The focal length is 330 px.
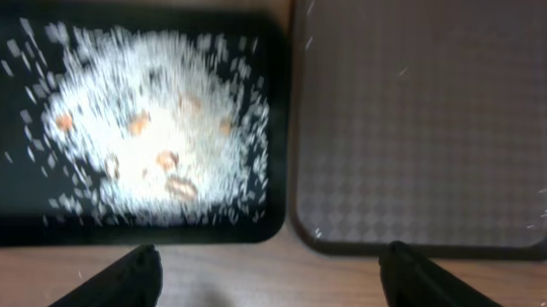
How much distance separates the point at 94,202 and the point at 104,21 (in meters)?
0.151

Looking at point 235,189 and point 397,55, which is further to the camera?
point 397,55

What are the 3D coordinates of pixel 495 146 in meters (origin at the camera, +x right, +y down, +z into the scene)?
(0.225, -0.007, 0.333)

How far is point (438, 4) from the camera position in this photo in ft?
1.090

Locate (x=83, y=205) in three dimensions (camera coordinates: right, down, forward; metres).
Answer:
(-0.156, 0.043, 0.267)

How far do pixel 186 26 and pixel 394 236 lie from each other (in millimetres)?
271

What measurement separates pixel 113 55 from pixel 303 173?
19.5 cm

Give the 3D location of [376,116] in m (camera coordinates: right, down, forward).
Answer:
(0.098, -0.035, 0.314)

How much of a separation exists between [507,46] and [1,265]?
20.18 inches

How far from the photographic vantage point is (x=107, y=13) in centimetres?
26.2

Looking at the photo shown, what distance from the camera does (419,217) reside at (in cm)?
31.5

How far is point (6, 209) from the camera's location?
0.257 meters

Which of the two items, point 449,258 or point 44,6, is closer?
point 44,6

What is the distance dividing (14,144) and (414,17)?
0.381 m

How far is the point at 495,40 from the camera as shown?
0.341 metres

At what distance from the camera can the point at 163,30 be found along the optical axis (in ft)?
0.927

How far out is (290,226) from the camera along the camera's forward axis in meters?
0.294

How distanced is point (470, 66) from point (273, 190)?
0.240 meters

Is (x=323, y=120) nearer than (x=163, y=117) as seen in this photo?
No

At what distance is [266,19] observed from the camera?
0.302 metres

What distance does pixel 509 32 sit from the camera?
0.344m
